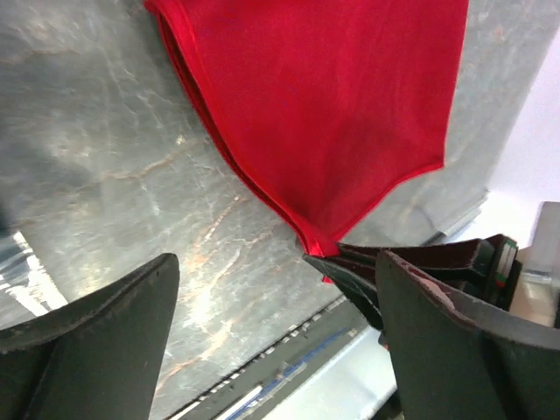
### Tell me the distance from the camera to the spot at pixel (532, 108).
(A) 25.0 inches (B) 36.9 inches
(A)

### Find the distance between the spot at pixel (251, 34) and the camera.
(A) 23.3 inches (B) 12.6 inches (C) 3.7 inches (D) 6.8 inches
(D)

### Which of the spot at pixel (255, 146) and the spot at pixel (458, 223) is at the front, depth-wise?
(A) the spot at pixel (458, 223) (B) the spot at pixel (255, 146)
(B)

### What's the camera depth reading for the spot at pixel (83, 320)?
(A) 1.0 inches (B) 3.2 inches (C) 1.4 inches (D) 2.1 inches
(B)

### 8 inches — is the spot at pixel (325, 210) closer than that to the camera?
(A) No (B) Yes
(A)

